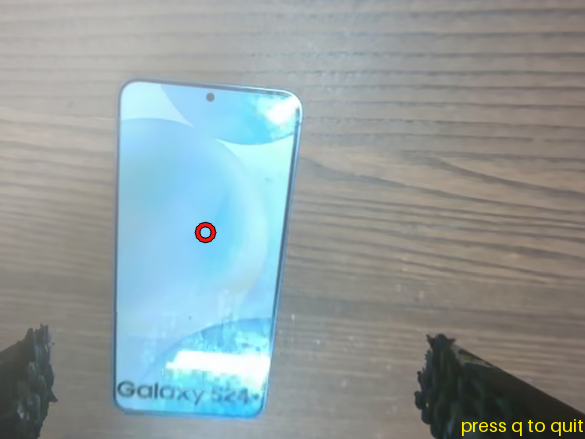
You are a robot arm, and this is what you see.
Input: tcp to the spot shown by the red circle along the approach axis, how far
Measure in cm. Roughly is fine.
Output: about 8 cm
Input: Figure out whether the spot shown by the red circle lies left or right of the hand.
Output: left
